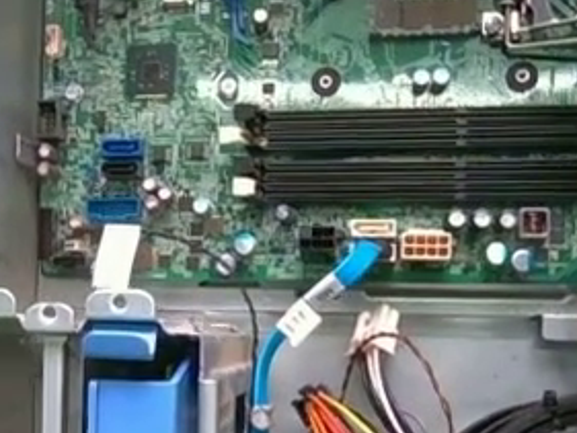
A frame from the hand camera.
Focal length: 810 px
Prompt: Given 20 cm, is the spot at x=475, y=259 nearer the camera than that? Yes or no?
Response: no

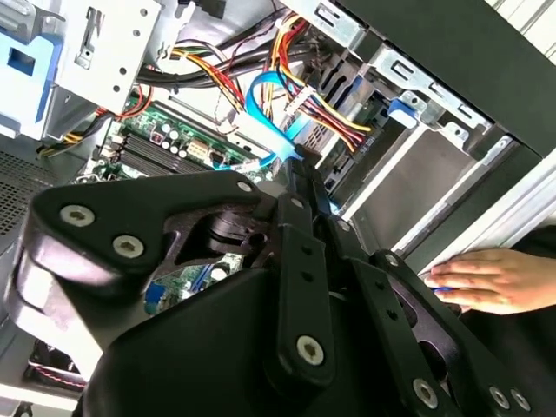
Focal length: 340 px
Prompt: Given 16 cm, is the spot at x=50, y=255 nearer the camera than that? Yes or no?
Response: yes

